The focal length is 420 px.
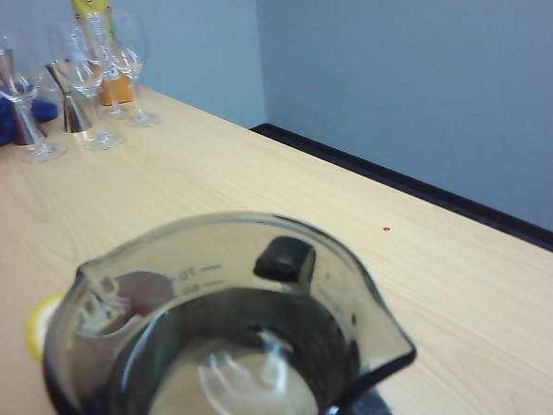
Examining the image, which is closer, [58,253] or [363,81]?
[58,253]

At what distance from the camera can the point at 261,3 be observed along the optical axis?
7.221 feet

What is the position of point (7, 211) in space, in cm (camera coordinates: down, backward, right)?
(0.5, -60.7, -38.1)

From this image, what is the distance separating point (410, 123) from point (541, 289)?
1439 mm

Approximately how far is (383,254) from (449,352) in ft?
0.447

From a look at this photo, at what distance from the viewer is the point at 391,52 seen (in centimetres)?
170.2

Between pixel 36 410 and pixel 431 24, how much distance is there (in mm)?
1614

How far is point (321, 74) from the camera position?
2.065 meters

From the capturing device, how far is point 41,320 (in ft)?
0.894

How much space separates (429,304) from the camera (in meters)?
0.411

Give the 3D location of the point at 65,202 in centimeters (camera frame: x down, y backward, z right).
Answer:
(-0.7, -61.7, -30.4)

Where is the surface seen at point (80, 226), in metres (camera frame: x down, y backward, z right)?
(0.025, -0.563, -0.258)

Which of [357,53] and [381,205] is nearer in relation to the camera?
[381,205]

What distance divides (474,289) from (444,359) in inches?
3.86

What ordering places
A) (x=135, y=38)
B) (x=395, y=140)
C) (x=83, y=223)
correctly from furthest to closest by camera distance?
1. (x=395, y=140)
2. (x=135, y=38)
3. (x=83, y=223)

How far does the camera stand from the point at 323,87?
2.089 m

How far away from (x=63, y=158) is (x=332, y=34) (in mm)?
1491

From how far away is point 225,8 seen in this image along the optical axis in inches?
84.11

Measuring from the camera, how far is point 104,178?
672mm

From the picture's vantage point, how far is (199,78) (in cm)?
218.5

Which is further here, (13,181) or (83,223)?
(13,181)

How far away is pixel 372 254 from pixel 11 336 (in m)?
0.375

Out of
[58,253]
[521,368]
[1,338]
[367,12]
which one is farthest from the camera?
[367,12]
